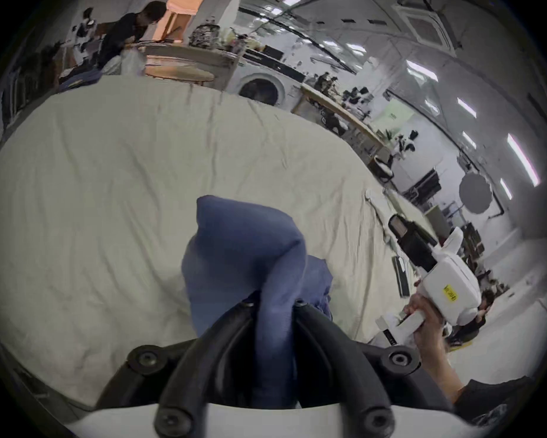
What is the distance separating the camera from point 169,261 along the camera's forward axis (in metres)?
0.218

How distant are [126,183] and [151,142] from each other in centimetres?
13.8

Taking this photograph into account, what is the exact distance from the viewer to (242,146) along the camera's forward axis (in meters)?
0.457

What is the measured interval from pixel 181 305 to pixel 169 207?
16.6 cm

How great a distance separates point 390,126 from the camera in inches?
147.02

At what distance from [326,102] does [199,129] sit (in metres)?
1.503

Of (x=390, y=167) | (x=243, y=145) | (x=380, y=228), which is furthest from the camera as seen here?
(x=390, y=167)

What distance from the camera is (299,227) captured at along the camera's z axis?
0.393 m

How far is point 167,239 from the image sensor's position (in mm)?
233

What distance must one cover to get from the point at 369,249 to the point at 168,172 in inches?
23.43

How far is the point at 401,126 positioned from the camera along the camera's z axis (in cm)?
338.3

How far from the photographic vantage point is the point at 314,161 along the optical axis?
0.625 m

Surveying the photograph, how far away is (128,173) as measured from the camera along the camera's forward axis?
0.240 meters

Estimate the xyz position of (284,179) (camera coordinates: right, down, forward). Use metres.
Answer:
(0.031, -0.111, 0.463)

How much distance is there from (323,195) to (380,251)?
291mm

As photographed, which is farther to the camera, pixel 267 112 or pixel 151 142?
pixel 267 112

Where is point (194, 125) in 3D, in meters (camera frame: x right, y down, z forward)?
(-0.231, -0.273, 0.411)

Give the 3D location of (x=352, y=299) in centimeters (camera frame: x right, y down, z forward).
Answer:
(19.2, 19.7, 35.1)

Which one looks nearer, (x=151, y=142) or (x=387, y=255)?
(x=151, y=142)

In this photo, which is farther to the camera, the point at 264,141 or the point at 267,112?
the point at 267,112

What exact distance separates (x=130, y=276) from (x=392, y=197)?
83.19 inches

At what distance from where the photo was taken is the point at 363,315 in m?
0.341

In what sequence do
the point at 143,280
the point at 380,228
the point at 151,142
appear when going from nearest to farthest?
the point at 143,280
the point at 151,142
the point at 380,228
